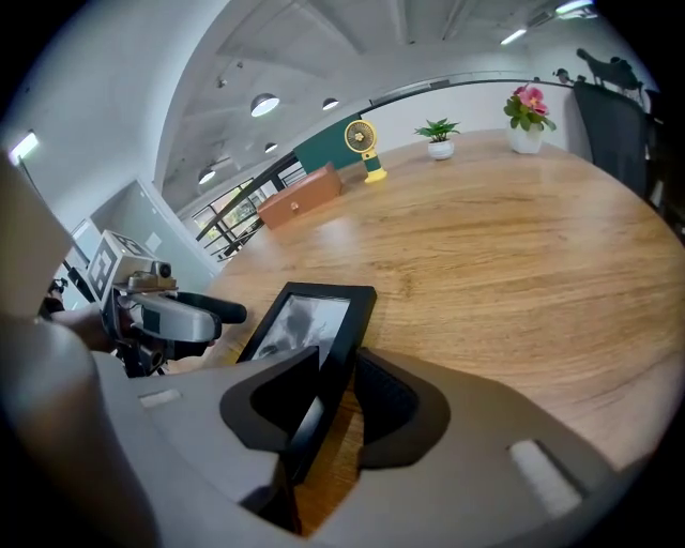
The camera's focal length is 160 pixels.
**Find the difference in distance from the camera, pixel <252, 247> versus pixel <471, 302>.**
0.347 meters

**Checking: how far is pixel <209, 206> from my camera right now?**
3.710 meters

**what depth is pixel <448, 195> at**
0.196 meters

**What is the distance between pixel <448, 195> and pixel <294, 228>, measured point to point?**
0.319 meters

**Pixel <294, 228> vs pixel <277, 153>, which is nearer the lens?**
Pixel <294, 228>

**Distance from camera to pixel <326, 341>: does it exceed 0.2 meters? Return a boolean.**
False

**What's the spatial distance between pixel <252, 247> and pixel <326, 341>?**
0.430 meters

